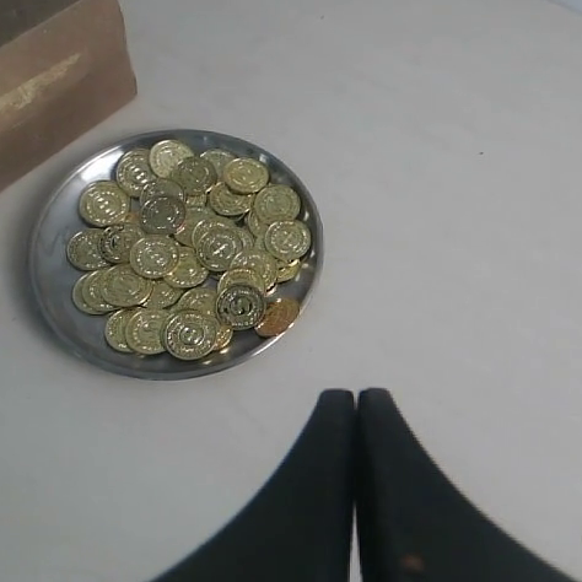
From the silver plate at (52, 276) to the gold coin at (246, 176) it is 153 mm.
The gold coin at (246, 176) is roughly 34 mm across.
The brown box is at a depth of 418 mm.
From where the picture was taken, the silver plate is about 417 mm away.
